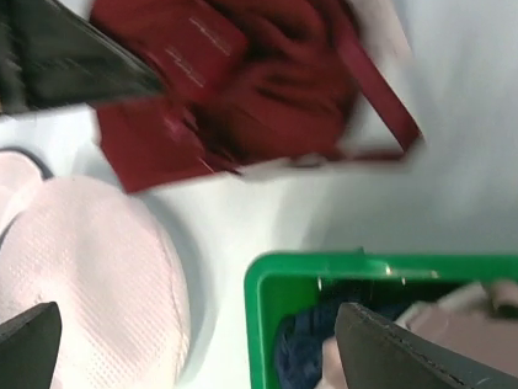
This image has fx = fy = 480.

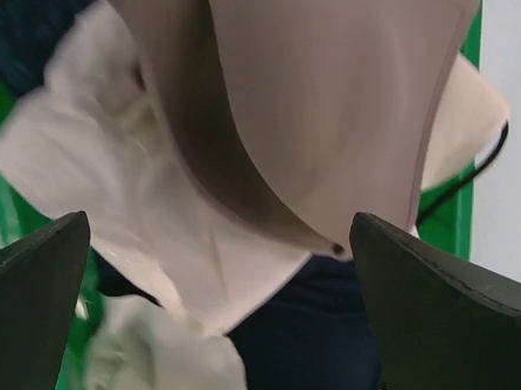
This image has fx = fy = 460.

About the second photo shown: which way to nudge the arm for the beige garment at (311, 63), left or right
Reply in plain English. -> Right, no doubt.
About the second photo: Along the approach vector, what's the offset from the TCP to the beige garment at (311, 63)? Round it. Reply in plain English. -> The beige garment at (311, 63): 7 cm.
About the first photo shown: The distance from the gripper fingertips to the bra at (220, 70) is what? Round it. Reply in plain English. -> About 15 cm from the bra at (220, 70).
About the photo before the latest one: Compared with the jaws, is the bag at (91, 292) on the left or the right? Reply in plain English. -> The bag at (91, 292)? left.
